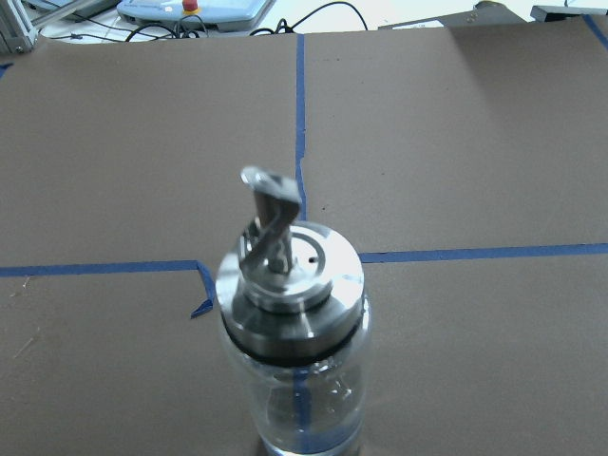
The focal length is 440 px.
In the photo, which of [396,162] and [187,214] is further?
[396,162]

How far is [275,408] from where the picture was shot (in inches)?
7.16

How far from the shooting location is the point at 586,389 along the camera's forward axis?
28.4 cm

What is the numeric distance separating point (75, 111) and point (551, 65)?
584mm

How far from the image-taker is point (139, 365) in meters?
0.306

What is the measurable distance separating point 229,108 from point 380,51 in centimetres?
22.5

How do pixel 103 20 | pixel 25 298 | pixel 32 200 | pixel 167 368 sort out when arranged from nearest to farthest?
pixel 167 368, pixel 25 298, pixel 32 200, pixel 103 20

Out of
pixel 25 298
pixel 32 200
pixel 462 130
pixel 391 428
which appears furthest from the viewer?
pixel 462 130

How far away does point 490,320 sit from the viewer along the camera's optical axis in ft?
1.048

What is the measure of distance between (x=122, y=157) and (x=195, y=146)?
76mm

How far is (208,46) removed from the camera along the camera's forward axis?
61.5 centimetres

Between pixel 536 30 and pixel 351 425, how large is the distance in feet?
2.008

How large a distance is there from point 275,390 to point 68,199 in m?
0.342

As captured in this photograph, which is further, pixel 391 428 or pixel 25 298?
pixel 25 298

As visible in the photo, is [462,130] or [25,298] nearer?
[25,298]

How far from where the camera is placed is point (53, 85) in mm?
562

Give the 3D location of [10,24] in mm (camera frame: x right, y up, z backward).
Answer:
(-389, 268, -576)

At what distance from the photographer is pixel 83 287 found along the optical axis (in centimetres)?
35.2

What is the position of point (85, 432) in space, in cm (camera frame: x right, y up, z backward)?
(-13.9, -13.1, -27.7)

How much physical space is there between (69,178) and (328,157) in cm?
26.1

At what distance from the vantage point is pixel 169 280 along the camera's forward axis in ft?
1.160

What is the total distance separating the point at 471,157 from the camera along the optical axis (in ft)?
1.441

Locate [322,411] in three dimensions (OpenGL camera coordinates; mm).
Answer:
(7, -78, -186)
